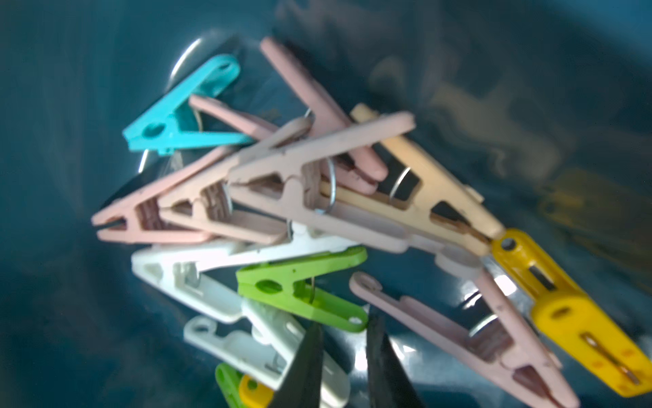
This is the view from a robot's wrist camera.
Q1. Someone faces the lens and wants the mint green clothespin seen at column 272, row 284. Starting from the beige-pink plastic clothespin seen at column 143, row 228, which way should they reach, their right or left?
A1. left

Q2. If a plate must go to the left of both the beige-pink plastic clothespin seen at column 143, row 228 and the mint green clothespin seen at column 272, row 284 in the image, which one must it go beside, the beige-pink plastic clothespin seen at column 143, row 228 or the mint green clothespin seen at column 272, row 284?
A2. the beige-pink plastic clothespin

